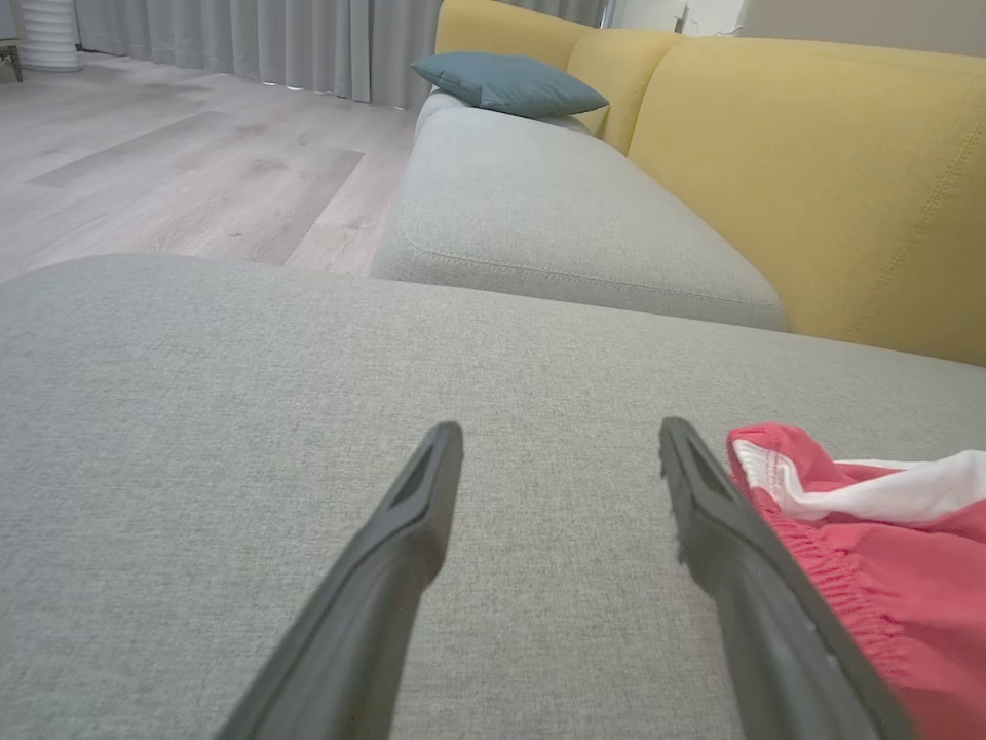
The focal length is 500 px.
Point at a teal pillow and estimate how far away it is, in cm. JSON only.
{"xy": [514, 85], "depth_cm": 147.5}
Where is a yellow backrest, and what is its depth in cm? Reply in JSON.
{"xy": [902, 176], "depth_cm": 59.5}
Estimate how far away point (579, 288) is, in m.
0.61
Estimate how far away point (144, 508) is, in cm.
18.8
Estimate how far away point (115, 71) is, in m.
2.45
